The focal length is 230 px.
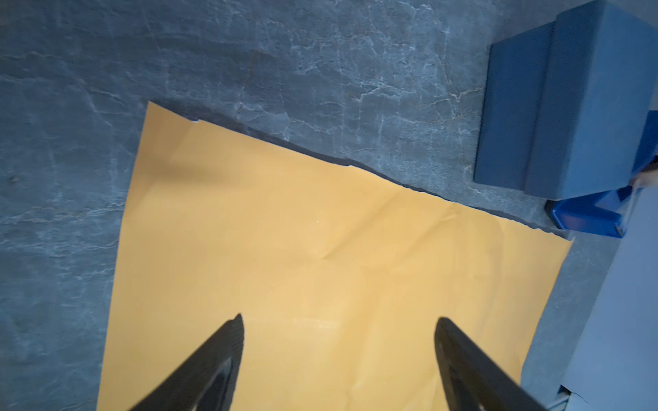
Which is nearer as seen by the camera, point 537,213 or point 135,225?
point 135,225

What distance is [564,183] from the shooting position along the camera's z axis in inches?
7.16

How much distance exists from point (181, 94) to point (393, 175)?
0.542 feet

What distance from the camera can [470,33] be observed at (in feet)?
0.685

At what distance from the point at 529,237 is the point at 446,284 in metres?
0.159

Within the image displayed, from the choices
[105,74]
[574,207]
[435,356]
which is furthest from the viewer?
[574,207]

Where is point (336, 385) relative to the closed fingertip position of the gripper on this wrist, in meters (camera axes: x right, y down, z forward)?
(0.004, 0.123, 0.140)

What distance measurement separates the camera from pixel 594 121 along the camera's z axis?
179 mm

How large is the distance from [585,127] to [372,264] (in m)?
0.193

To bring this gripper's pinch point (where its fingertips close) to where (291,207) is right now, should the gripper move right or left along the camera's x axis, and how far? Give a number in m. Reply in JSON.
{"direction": "left", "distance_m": 0.030}

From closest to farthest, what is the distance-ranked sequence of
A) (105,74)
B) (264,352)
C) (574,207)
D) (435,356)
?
(435,356)
(105,74)
(264,352)
(574,207)

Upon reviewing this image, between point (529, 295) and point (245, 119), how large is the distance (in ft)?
1.516

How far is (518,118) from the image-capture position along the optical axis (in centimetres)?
20.6

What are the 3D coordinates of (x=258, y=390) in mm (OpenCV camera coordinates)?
(-64, 150, 198)

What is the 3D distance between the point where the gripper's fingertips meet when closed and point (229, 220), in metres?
0.103

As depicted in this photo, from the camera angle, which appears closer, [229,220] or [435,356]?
[435,356]

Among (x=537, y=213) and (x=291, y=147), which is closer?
(x=291, y=147)

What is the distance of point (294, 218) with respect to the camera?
0.178 meters

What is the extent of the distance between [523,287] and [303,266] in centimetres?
35.8

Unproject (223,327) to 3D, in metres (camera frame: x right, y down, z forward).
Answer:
(-0.041, 0.044, 0.086)

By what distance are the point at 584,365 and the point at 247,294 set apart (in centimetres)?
80.1

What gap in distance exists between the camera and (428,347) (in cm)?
8.6

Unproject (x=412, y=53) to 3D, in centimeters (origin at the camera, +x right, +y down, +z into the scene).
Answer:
(6.4, -11.4, 18.9)

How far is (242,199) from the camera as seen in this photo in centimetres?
15.9

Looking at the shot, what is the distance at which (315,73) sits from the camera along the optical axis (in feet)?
0.530

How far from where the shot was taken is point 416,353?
0.277 metres

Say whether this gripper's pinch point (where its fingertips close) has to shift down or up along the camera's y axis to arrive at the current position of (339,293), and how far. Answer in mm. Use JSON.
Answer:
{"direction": "down", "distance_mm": 26}
